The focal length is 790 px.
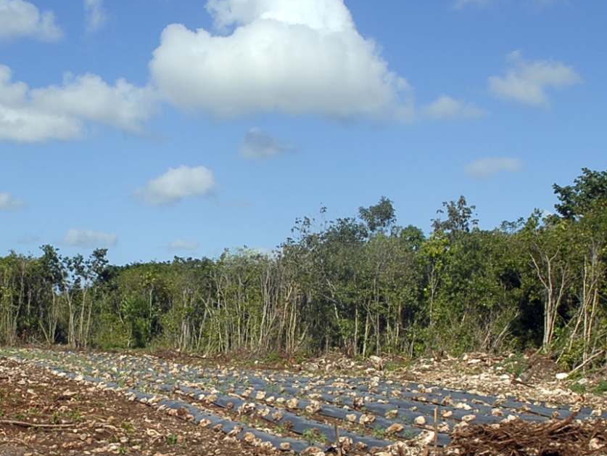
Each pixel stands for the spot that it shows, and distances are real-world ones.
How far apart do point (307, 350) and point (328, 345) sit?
30.5 inches

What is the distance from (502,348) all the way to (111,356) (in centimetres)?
979

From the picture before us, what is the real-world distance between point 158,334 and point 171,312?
159 cm

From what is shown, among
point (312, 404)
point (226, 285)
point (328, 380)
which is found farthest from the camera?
point (226, 285)

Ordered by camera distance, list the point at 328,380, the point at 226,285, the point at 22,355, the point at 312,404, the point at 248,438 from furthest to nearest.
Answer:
1. the point at 226,285
2. the point at 22,355
3. the point at 328,380
4. the point at 312,404
5. the point at 248,438

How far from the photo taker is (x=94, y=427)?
822 cm

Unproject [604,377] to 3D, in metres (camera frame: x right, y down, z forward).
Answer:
(5.12, 2.58, 14.11)

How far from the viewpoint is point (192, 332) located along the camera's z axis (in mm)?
23561

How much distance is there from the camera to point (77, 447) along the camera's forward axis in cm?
716

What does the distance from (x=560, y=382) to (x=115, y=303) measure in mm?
15478

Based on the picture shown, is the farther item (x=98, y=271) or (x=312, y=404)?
(x=98, y=271)

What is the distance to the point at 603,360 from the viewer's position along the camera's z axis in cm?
1508

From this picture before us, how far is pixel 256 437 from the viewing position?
8126 millimetres

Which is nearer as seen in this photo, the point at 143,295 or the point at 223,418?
the point at 223,418

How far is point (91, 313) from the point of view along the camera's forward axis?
24329mm

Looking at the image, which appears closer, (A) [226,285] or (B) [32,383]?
(B) [32,383]

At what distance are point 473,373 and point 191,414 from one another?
821cm

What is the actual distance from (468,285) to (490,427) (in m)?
12.6

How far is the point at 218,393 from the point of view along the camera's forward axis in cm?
1174

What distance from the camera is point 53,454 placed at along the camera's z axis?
22.3 ft

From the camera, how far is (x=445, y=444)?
7.96 m

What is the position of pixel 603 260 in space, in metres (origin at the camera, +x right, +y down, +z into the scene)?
(5.81, 0.64, 16.12)

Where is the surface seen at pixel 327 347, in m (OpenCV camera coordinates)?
(0.62, 3.22, 21.37)
